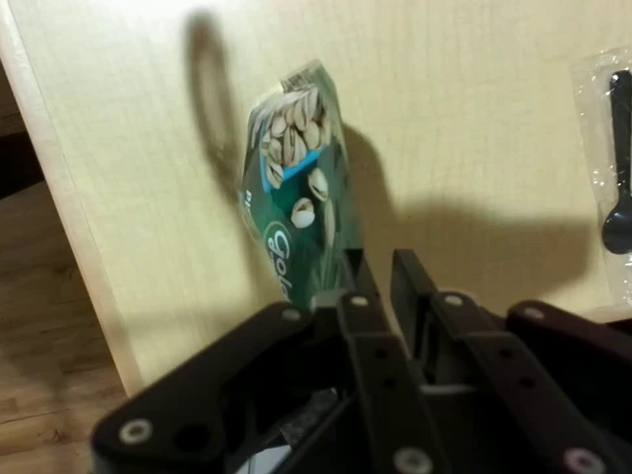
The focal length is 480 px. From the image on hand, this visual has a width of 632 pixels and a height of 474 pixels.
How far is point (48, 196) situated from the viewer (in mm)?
1112

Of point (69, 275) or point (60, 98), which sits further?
point (69, 275)

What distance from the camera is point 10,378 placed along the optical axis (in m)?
1.269

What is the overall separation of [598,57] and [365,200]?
18.4 cm

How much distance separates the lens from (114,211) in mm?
355

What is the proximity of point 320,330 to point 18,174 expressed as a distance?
2.316 feet

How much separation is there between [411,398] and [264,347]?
1.40 inches

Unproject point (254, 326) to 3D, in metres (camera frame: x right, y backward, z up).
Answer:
(-0.015, -0.115, -0.021)

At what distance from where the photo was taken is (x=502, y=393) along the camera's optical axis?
0.088 meters

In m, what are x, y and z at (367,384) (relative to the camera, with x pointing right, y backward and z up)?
(0.009, -0.089, -0.027)

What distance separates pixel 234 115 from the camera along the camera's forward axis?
1.109 feet

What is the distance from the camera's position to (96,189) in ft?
1.147

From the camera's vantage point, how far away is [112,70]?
0.324 m

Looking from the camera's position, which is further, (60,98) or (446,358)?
(60,98)

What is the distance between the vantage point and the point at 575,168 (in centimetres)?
36.3

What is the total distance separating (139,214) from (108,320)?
3.75 inches
